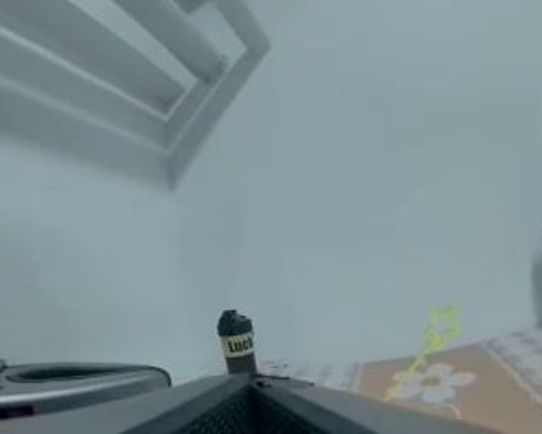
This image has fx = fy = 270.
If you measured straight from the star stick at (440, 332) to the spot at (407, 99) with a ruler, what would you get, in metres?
About 0.668 metres.
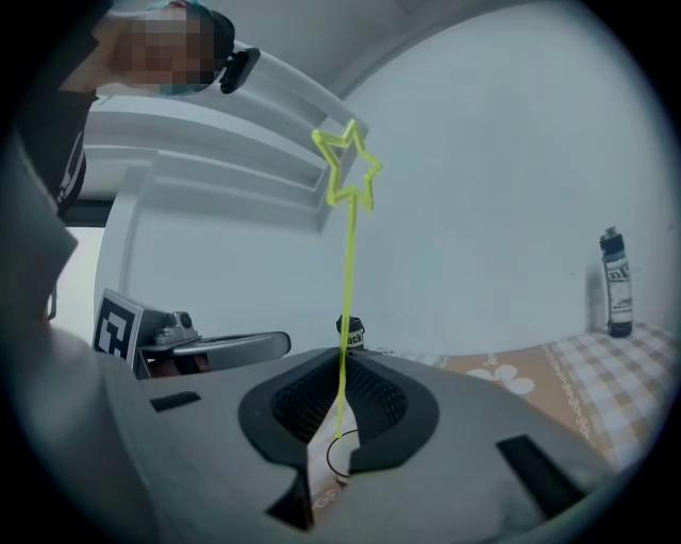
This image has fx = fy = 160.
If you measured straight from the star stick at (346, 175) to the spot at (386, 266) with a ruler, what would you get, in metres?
About 0.581 metres.
